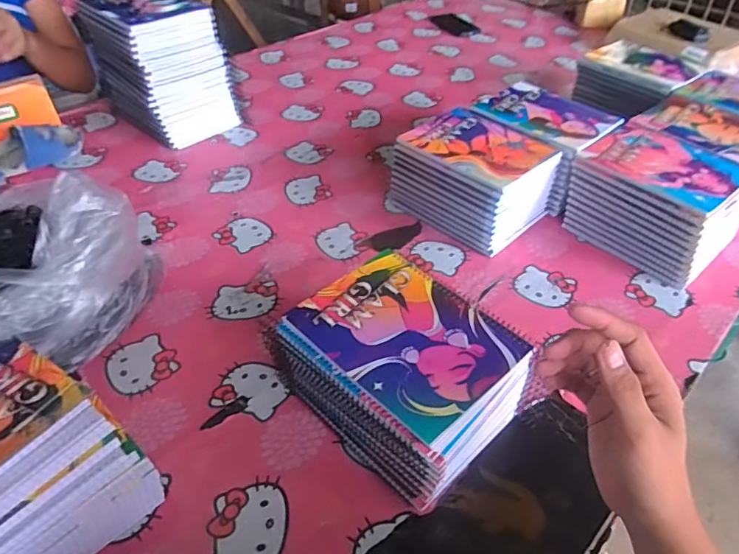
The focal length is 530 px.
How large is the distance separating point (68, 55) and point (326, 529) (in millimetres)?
1236

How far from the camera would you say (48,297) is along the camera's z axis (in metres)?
0.566

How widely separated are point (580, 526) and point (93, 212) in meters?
0.612

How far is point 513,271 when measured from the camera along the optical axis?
0.737 m

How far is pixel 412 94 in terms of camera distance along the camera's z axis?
46.94 inches

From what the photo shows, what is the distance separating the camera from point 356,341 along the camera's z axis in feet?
1.634

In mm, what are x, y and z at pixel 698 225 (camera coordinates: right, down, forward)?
(422, -66, 646)

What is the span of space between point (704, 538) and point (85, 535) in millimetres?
483

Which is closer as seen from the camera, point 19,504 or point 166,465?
point 19,504

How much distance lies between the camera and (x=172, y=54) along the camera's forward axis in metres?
0.949

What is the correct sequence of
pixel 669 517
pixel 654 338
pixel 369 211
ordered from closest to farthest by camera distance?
pixel 669 517 → pixel 654 338 → pixel 369 211

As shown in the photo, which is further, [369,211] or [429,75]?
[429,75]

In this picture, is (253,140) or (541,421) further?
(253,140)

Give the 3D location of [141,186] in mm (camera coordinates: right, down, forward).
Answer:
(-390, -157, 935)

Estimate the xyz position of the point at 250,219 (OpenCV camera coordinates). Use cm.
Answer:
(-18.6, -9.1, 84.7)

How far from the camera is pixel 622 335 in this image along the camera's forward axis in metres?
0.329

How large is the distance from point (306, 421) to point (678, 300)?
20.44 inches

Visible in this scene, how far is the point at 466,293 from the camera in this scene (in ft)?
2.331

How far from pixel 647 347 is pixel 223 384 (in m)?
0.454

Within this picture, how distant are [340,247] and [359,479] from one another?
1.199 ft

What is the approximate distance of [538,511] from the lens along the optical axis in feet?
1.613

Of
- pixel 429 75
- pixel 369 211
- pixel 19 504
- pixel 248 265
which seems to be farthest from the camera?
pixel 429 75

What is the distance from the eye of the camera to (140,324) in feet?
2.246
